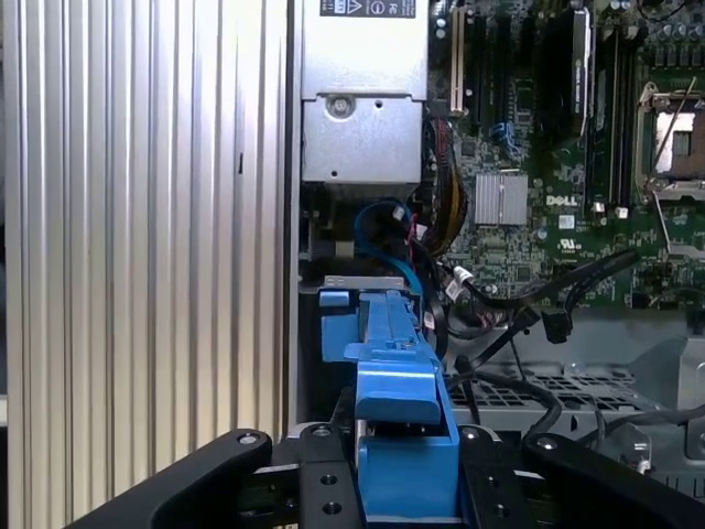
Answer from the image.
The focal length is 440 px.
Q1. Tell me how far into the scene pixel 98,31 sits, measured from the camera. (in cm) Return JSON.
A1. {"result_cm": 39.1}

Q2. How much distance separates the camera from pixel 187,330? (in cm) Return JSON.
A2. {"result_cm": 40.1}

Q3. How far do you reckon pixel 689,462 is from the blue carrier at pixel 391,364? (in cm) Return JSON.
A3. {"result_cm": 30.6}

